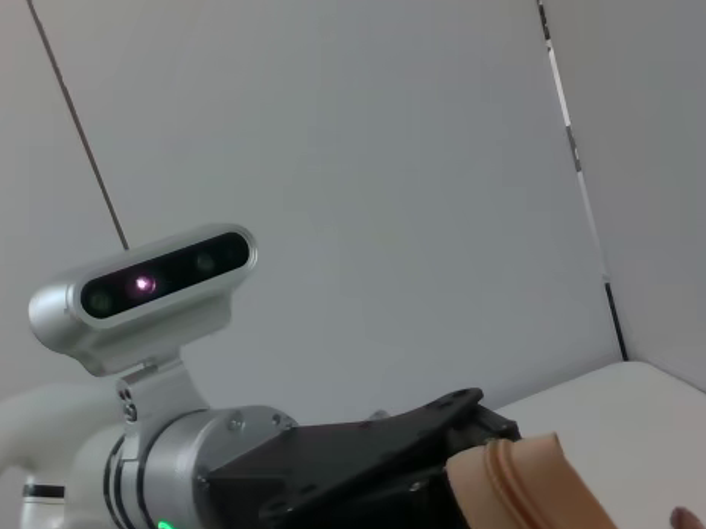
dist the surface at [352, 73] to the surface at [461, 493]?
59.7 cm
So how far away from us is the surface at [461, 493] in this picture?
23.4 cm
Estimate the distance that separates the surface at [267, 140] and the surface at [308, 76].
6.4 cm
How far is the surface at [352, 245] to the surface at [41, 199]?
26.6 cm
